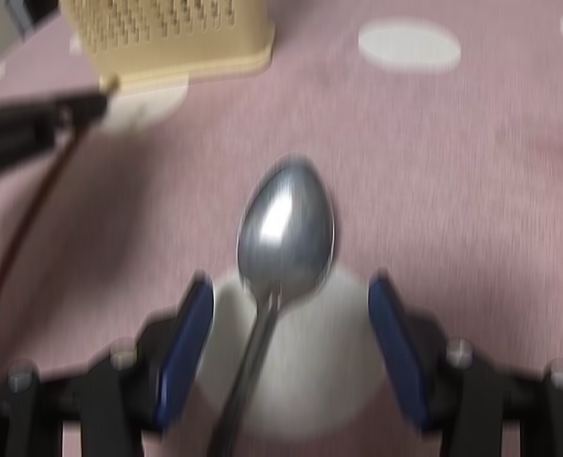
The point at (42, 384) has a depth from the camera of 6.8 centimeters.
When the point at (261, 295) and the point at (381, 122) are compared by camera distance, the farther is the point at (381, 122).
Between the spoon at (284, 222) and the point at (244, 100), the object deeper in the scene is the point at (244, 100).
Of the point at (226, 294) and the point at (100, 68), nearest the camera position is the point at (226, 294).
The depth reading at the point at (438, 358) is 7.8 centimeters.
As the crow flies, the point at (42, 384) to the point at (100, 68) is 23.2 centimeters.
